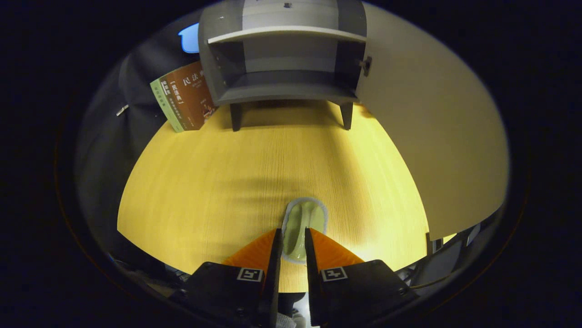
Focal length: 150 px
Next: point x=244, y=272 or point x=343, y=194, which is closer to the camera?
Point x=244, y=272
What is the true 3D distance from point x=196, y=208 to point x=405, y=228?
12.8 inches
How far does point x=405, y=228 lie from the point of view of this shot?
6.7 inches
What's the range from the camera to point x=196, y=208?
7.2 inches
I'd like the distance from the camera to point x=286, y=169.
9.0 inches
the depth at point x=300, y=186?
8.4 inches
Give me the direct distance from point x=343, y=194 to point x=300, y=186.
2.6 inches
